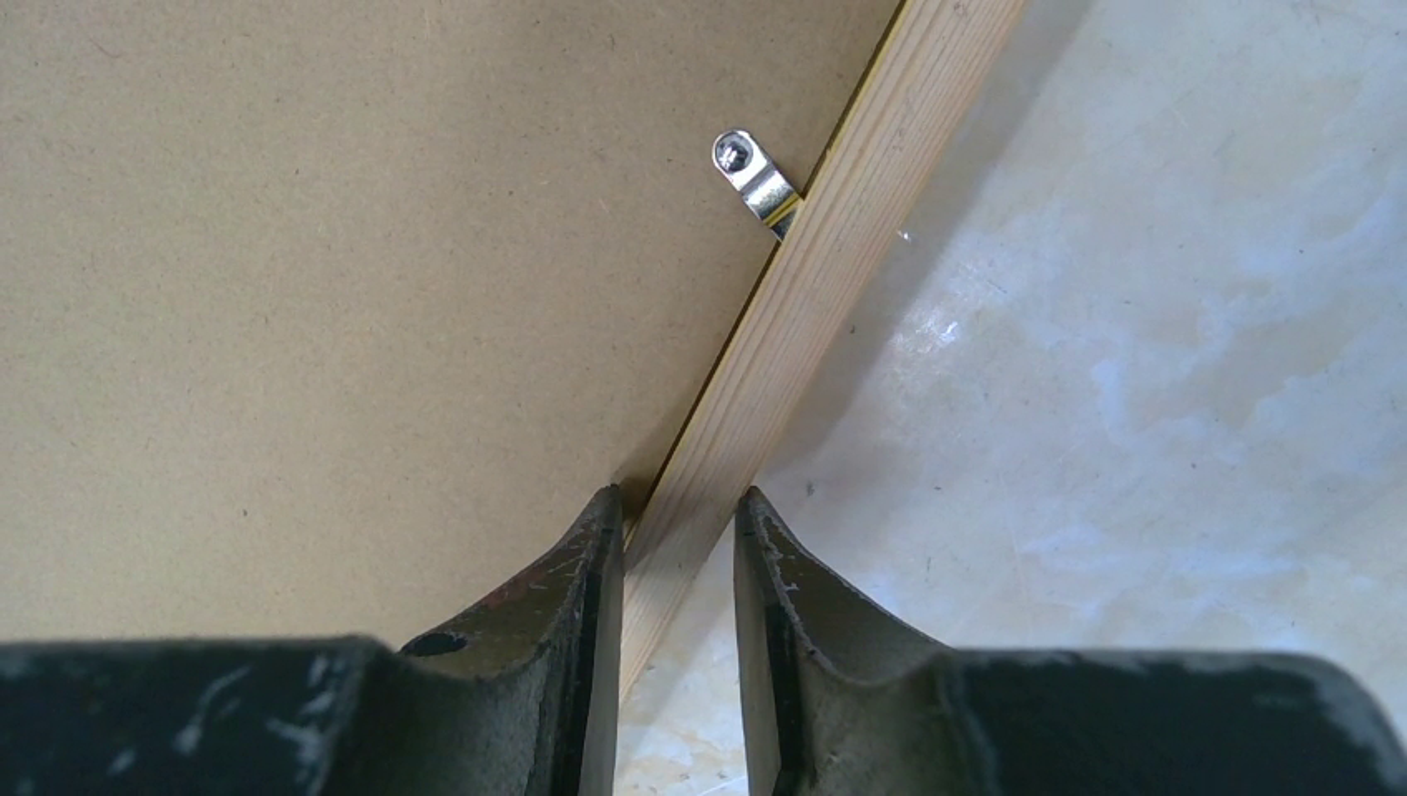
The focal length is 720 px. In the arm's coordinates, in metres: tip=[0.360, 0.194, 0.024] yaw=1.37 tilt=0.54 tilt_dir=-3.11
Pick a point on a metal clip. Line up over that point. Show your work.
Metal clip: pixel (745, 165)
Going straight down, the gripper lands at: (684, 501)
Error right in the image ≈ 0.011 m
Error up in the image ≈ 0.067 m
Image right, in the arm's axes = (cos(yaw), sin(yaw)) = (cos(1.37), sin(1.37)) = (0.199, 0.980)
Image up, in the arm's axes = (-sin(yaw), cos(yaw)) = (-0.980, 0.199)
Move = error right · image right + error up · image up = 0.011 · (0.199, 0.980) + 0.067 · (-0.980, 0.199) = (-0.063, 0.024) m
Goal = tip + move = (0.360, 0.194) + (-0.063, 0.024) = (0.297, 0.218) m
Length of the move = √((-0.063)² + 0.024²) = 0.067 m
Lined up before the move (within 0.02 m)? 0.067 ≥ 0.02, so no
